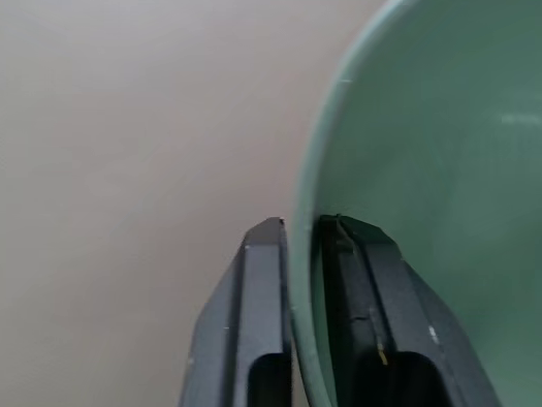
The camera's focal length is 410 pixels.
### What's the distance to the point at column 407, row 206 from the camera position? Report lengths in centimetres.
Its depth is about 10.8 centimetres.

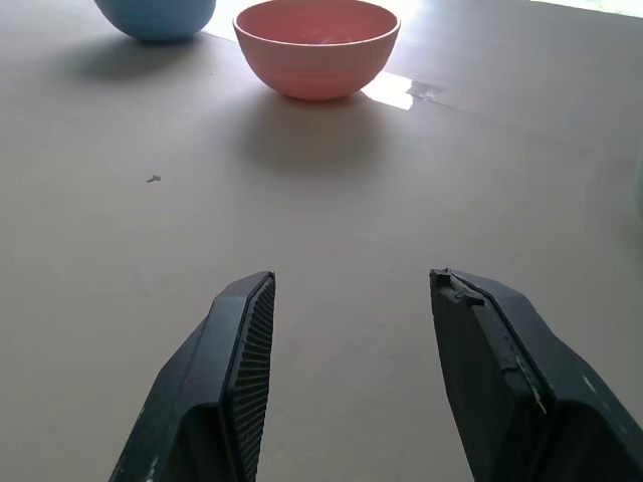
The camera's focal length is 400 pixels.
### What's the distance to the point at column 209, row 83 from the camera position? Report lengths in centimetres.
Its depth is about 34.5 centimetres.

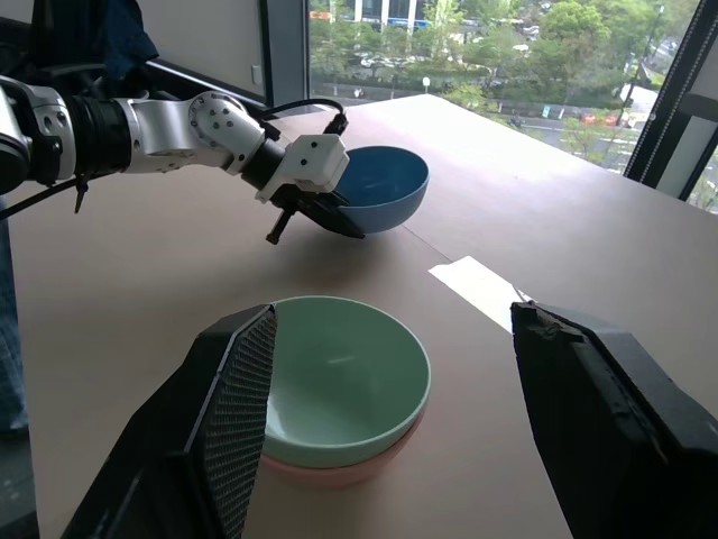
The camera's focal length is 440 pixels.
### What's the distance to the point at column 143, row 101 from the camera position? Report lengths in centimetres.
Its depth is about 36.9 centimetres.

